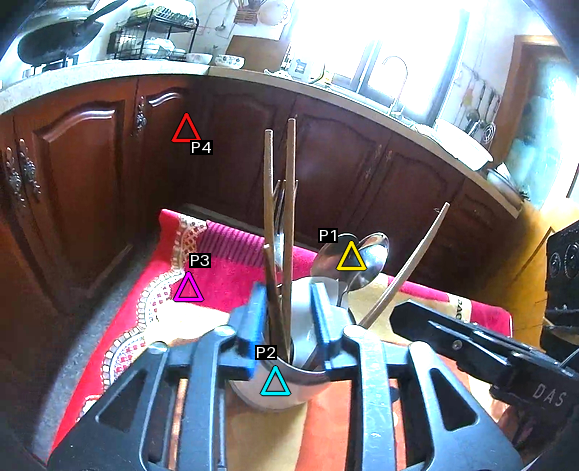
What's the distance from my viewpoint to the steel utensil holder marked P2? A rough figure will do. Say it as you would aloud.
One hundred thirty-one millimetres.

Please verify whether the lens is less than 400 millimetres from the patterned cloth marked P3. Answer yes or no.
Yes.

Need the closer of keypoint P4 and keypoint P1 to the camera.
Keypoint P1.

